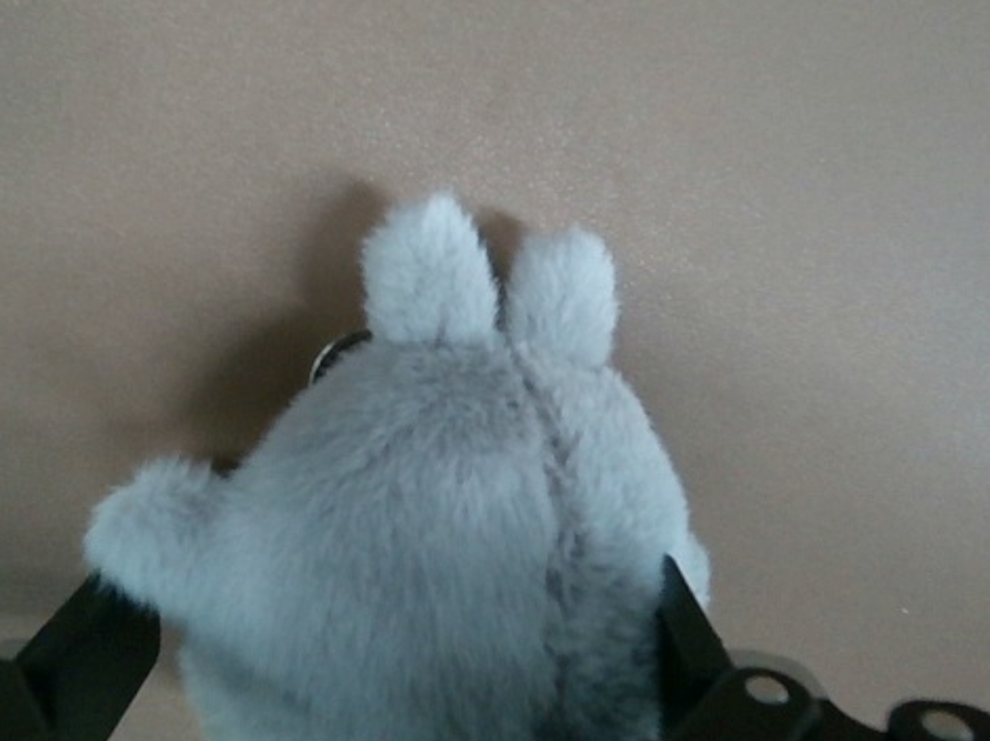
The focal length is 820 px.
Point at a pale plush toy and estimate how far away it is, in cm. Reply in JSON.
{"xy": [416, 592], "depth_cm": 12.1}
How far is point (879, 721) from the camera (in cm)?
23.3
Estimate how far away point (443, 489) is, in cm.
12.5
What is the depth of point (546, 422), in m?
0.134
